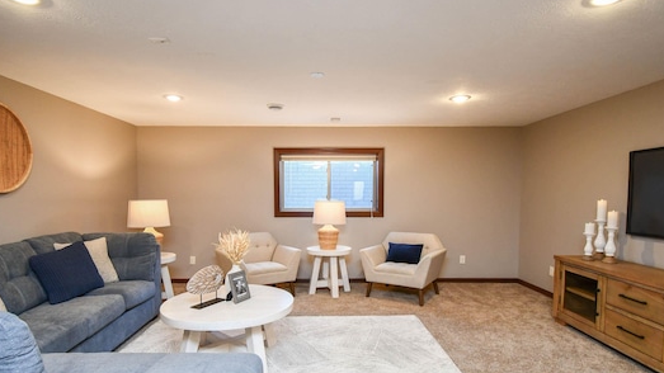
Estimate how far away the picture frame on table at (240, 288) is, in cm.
269.9
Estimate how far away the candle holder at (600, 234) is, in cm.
333.0
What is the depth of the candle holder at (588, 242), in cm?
339.6
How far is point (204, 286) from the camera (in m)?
2.643
